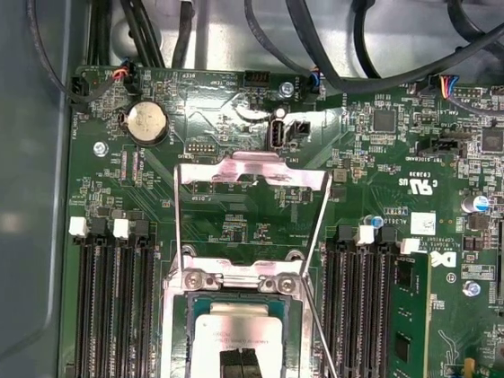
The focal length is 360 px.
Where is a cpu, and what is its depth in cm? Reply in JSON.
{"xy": [234, 328], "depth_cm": 17.3}
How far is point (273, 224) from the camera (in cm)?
18.3
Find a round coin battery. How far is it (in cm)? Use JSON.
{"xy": [146, 121], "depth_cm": 17.8}
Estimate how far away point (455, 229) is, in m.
0.184
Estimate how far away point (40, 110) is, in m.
0.158
